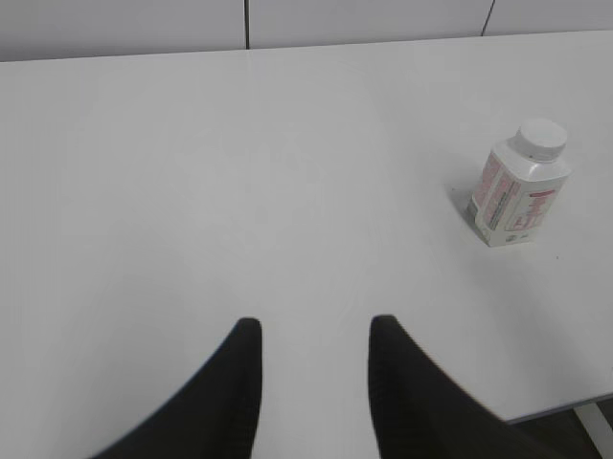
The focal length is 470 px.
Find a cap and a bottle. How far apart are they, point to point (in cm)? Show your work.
Cap: at (541, 139), depth ~ 34.4 cm
Bottle: at (517, 196), depth ~ 35.4 cm
Difference across the image ~ 4.3 cm
Depth difference = 35.4 - 34.4 = 1.0 cm
Distance = sqrt(difference across the image**2 + depth difference**2) = sqrt(4.3**2 + 1.0**2) = 4.4 cm
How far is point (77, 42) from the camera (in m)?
0.56
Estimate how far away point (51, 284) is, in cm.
35.0
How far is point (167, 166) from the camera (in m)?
0.44
